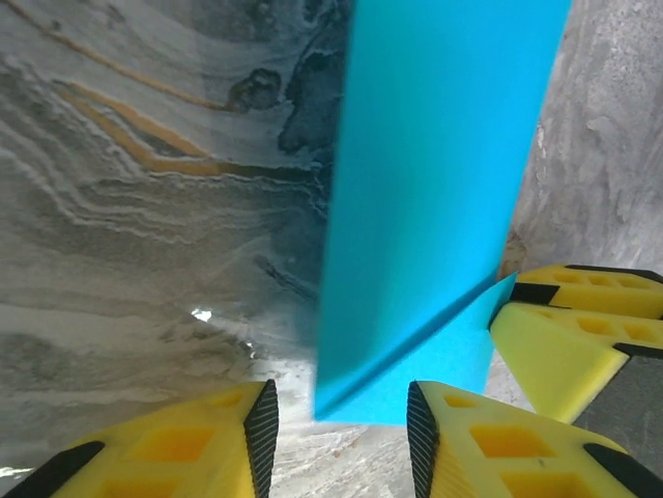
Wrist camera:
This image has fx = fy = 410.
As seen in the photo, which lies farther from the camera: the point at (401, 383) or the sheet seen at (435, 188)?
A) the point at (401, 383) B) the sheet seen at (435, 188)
A

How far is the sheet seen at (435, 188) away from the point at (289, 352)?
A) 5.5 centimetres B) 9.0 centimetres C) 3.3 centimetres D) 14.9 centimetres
A

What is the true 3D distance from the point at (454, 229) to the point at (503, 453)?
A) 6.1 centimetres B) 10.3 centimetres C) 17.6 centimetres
A

